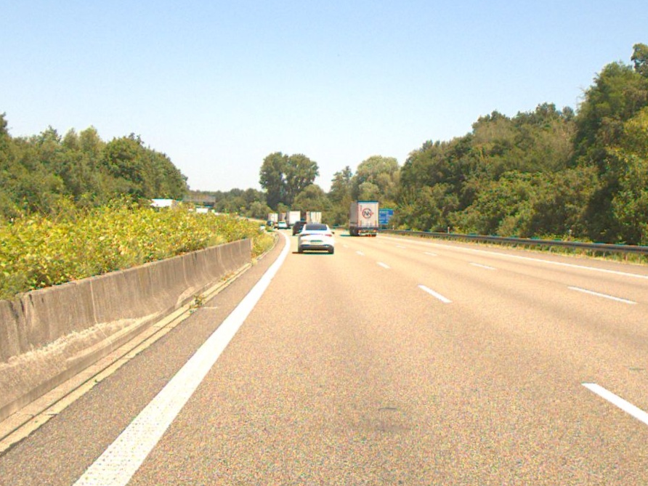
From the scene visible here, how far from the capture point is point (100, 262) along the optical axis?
14870mm

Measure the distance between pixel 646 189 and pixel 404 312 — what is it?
48.3 metres

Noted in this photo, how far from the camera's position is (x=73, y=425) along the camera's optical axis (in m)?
8.95

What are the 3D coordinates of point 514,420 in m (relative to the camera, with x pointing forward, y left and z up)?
(9.28, -1.51, -1.34)

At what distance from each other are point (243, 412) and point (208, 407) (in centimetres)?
36

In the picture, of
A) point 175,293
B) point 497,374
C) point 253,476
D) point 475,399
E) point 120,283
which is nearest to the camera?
point 253,476

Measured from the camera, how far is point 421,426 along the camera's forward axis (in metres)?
9.04

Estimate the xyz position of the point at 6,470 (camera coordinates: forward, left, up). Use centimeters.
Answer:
(739, 198, -135)

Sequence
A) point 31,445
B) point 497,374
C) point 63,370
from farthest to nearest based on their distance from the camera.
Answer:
point 497,374
point 63,370
point 31,445

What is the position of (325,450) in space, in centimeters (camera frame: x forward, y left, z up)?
(807, -1, -135)

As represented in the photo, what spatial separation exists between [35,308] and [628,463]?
577 cm

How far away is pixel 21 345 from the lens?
1029 centimetres

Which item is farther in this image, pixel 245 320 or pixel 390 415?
pixel 245 320

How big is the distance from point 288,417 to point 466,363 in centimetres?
408

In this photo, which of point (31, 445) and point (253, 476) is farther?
point (31, 445)

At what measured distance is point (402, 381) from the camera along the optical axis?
11.6m

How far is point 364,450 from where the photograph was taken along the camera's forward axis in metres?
8.04

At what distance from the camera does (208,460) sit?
7.72 m

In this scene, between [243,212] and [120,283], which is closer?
[120,283]

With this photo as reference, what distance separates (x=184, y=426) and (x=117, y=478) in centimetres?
180

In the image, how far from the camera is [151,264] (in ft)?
64.4

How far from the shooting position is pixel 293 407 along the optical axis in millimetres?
9976

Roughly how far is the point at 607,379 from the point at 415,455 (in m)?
4.44
